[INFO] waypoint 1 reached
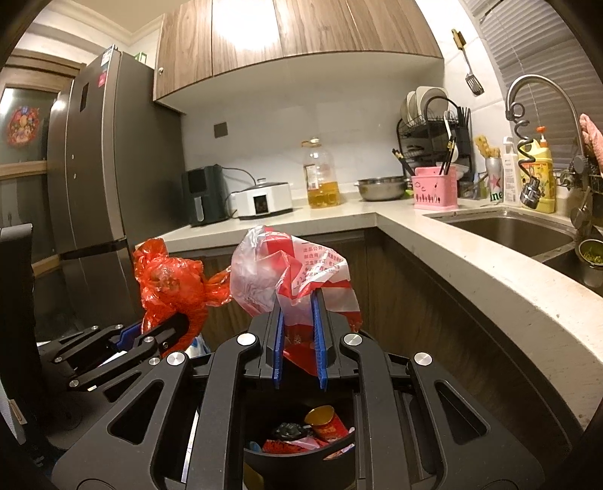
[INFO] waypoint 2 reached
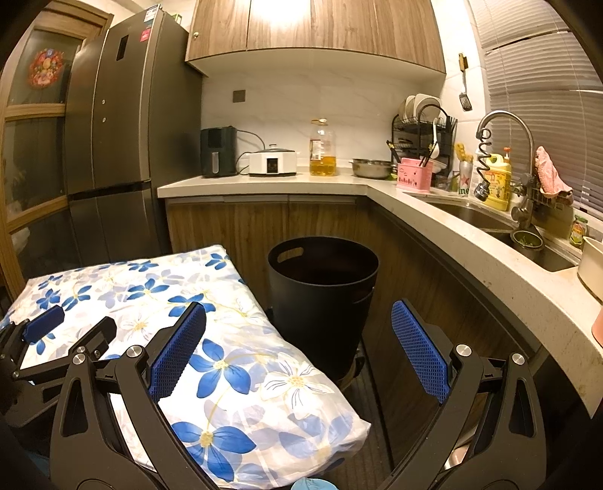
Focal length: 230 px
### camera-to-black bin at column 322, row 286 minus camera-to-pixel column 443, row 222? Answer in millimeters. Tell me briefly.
-52 mm.

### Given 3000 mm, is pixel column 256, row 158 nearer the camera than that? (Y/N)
Y

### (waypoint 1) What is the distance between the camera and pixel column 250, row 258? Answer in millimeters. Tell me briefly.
Roughly 135 mm.

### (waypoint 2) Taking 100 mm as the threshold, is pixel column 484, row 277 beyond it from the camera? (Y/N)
Y

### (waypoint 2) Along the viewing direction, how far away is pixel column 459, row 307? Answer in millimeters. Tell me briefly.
Estimated at 343 mm.

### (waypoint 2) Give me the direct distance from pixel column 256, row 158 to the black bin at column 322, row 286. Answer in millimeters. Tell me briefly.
~977 mm

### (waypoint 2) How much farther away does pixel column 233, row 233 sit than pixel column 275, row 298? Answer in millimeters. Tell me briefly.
Close to 604 mm.

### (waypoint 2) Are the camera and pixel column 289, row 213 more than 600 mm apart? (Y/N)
Y

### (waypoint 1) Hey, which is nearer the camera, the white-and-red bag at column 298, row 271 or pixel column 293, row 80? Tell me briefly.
Should be the white-and-red bag at column 298, row 271.

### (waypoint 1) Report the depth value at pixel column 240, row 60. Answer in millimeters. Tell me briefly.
796 mm or so.

